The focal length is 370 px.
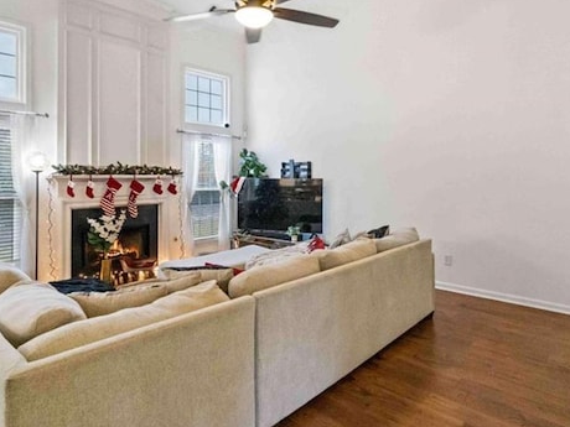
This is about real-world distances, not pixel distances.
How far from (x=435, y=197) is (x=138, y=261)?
4.09 m

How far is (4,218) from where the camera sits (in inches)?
177

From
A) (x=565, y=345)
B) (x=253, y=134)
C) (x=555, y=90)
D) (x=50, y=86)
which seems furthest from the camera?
(x=253, y=134)

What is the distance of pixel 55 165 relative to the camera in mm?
4732

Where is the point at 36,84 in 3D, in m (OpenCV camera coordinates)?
(-3.05, -1.59, 4.59)

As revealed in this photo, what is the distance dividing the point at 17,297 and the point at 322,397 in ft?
5.73

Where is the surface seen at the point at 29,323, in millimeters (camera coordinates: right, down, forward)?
(-948, 407, 1429)

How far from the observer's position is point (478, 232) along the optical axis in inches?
168

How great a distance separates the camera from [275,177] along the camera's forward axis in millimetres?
6479

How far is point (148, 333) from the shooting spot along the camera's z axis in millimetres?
1468

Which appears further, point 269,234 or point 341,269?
point 269,234

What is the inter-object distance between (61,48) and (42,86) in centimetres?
54

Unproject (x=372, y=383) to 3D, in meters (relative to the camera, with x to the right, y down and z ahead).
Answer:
(0.59, 1.13, 2.52)

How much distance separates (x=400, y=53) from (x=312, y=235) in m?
2.84

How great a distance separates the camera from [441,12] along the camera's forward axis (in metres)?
4.35

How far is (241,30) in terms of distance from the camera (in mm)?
6641

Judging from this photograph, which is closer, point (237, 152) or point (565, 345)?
point (565, 345)

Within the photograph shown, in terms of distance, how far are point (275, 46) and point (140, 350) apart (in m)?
5.97

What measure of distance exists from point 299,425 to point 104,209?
3962 millimetres

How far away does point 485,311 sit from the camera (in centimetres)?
381

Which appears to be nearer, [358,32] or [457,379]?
[457,379]

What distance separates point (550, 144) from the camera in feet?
12.2

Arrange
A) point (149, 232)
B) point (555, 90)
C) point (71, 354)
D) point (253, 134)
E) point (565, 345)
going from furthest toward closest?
1. point (253, 134)
2. point (149, 232)
3. point (555, 90)
4. point (565, 345)
5. point (71, 354)
